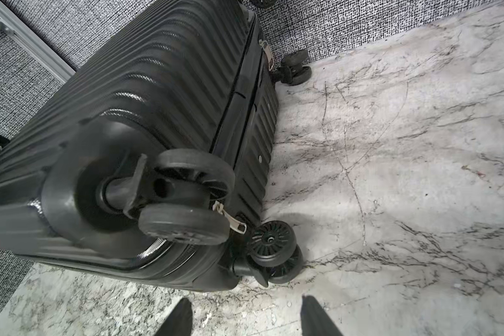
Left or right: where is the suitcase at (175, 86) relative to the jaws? Left.
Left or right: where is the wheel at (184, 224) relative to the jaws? Left.
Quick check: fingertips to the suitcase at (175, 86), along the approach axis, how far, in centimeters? The suitcase at (175, 86) is 13 centimeters ahead.
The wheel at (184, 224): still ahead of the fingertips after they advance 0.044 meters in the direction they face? no
